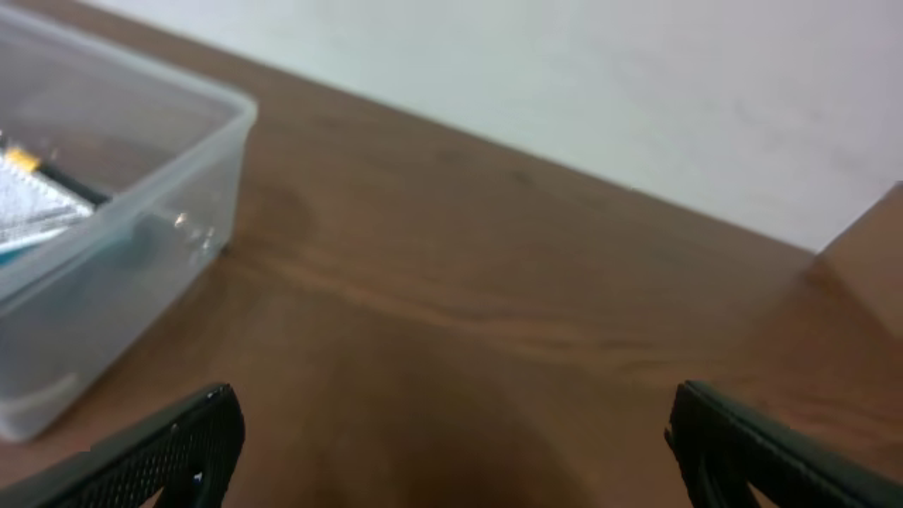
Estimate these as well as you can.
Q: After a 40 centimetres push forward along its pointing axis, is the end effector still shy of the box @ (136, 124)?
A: no
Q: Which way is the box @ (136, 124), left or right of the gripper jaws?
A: The answer is left.
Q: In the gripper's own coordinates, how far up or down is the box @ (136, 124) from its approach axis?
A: Move 2.7 centimetres up.
